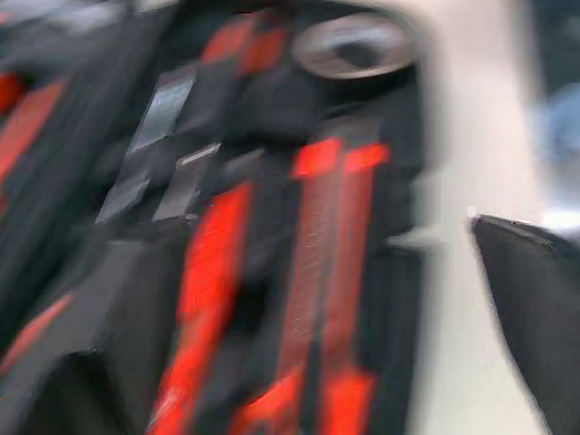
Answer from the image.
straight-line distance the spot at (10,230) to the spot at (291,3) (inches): 6.8
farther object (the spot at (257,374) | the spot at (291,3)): spot at (291,3)
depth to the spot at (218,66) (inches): 7.9
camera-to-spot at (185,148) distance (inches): 7.0
